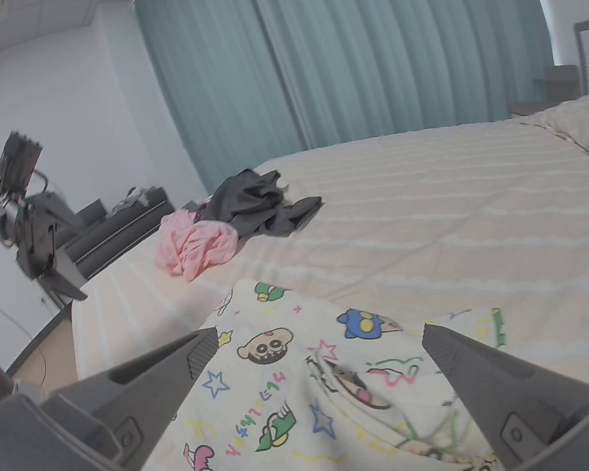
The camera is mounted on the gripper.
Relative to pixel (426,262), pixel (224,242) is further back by 0.220 m.
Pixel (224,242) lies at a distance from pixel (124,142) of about 2.370 m.
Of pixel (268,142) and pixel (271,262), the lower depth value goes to pixel (271,262).
